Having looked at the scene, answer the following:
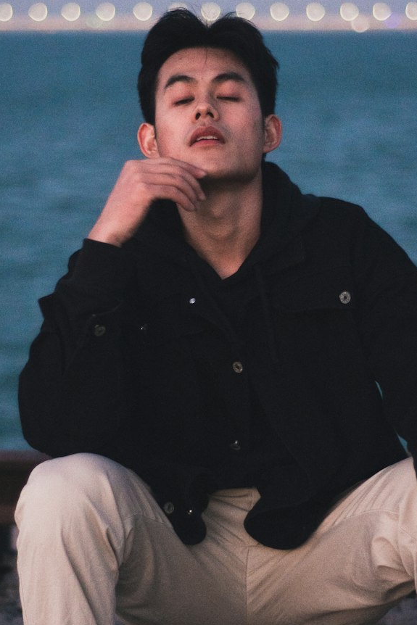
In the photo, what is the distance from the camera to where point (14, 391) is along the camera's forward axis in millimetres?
10734

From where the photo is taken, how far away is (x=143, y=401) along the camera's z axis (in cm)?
278

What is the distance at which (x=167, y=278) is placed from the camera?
9.20 ft

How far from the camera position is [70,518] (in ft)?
7.58

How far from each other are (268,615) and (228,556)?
17 centimetres

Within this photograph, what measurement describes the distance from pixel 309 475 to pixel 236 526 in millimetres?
226

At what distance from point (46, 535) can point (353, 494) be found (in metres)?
0.73

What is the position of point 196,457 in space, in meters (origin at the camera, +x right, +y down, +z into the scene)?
(-0.03, 0.35, 2.76)

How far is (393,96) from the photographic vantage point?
238 ft

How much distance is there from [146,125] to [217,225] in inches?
16.8

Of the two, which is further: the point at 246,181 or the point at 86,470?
the point at 246,181

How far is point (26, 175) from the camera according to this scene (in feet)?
107

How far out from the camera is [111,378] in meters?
2.56

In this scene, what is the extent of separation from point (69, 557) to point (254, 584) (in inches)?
21.4

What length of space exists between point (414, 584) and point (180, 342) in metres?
0.78

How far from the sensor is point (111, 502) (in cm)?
237

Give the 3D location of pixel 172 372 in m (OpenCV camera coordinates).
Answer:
(-0.09, 0.14, 2.77)

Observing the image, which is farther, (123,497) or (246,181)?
(246,181)

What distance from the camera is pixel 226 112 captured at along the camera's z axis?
290 centimetres

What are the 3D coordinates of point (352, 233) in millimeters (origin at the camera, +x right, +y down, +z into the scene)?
(354, -195, 2861)
